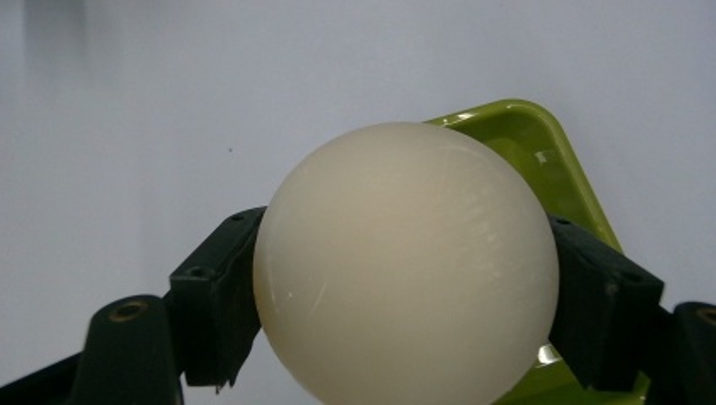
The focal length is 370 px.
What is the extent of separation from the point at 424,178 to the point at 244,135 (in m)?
0.159

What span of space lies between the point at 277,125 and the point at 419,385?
0.556 feet

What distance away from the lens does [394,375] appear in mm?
70

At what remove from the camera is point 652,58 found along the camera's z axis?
0.661ft

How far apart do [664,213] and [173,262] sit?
0.247 metres

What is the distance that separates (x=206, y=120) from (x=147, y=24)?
8.9 cm

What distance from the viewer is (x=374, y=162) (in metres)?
0.076

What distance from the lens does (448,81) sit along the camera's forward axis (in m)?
0.207

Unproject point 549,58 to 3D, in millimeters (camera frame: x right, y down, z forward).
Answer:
(109, -82, 206)

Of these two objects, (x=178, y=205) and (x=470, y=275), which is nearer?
(x=470, y=275)

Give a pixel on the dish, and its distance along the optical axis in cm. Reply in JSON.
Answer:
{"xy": [542, 147], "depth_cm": 16.2}

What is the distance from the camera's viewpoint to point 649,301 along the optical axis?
0.064 meters

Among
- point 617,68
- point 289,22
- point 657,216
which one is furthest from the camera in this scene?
point 289,22

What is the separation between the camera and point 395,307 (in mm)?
70

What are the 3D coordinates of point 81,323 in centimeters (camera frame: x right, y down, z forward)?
(-14.0, 6.2, 18.5)

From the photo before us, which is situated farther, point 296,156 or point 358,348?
point 296,156

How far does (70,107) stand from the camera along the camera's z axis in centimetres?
22.5

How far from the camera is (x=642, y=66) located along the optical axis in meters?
0.200
